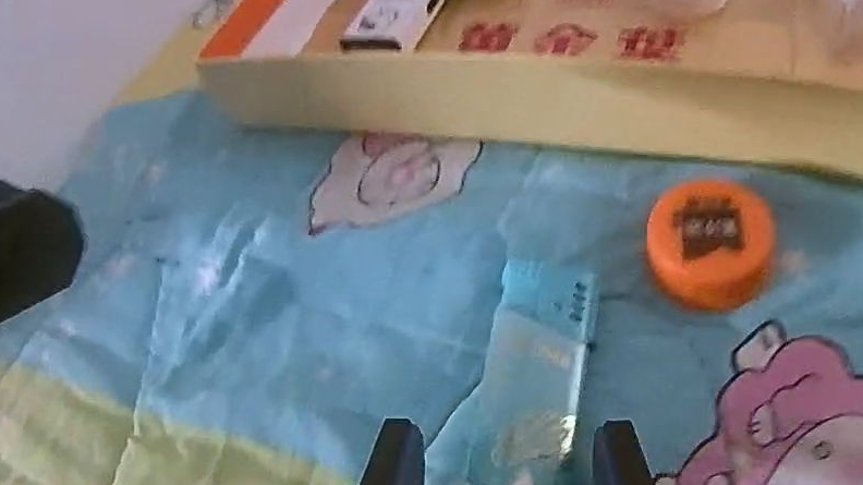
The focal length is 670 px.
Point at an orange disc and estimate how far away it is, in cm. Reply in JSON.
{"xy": [709, 229], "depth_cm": 14.7}
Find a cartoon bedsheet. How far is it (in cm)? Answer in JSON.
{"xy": [158, 411], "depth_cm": 16.4}
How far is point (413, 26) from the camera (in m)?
0.219
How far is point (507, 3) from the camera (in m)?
0.228
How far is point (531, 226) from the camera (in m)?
0.171
